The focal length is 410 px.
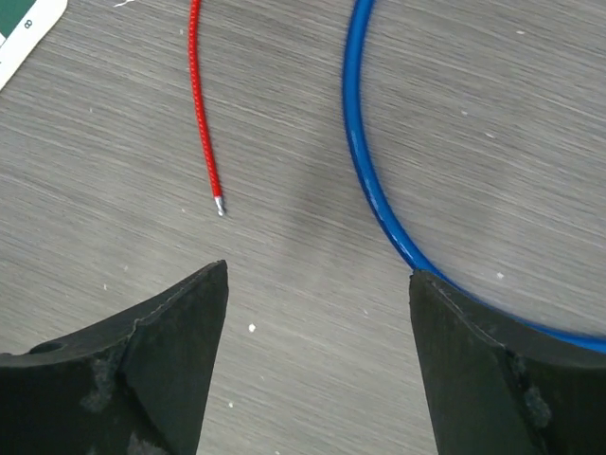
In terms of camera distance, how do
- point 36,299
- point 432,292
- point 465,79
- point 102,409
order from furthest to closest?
point 36,299 > point 465,79 > point 432,292 > point 102,409

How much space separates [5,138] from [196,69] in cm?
15.6

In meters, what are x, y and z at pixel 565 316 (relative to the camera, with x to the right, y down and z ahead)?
(0.173, 0.058, 0.259)

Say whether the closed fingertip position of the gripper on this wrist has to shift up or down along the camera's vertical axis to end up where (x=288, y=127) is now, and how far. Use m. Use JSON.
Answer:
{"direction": "up", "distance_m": 0.084}

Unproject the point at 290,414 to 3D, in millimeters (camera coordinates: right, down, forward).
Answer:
(-9, 136, 298)

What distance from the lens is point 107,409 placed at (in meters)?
0.072

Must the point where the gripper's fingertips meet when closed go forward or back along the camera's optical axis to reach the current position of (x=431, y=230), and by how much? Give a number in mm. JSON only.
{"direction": "forward", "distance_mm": 118}

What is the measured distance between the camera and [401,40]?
0.257 metres

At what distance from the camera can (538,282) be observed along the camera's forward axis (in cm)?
26.0

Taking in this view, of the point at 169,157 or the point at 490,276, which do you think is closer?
the point at 490,276

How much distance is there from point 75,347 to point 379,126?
0.228 metres

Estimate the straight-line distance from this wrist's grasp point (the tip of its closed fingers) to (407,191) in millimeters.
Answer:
140

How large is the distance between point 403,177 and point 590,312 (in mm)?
150

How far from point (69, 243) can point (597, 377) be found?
33.6 centimetres

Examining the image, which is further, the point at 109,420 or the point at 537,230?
the point at 537,230

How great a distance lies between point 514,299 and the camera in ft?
0.865

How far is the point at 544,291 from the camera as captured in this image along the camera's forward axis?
0.260 metres

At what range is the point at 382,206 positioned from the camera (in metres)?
0.262

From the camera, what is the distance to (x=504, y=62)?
24.9cm

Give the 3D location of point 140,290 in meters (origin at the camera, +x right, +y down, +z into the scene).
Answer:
(-0.119, 0.046, 0.306)

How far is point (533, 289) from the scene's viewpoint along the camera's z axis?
0.261m

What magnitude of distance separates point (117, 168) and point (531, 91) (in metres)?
0.283

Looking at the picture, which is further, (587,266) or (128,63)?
(128,63)

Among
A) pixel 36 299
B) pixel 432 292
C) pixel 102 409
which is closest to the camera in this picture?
pixel 102 409

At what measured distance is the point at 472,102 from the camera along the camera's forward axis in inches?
10.02

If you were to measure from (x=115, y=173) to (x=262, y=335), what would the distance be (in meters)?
0.156

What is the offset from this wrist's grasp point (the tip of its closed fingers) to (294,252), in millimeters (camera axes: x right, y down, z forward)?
(-10, 0, 135)
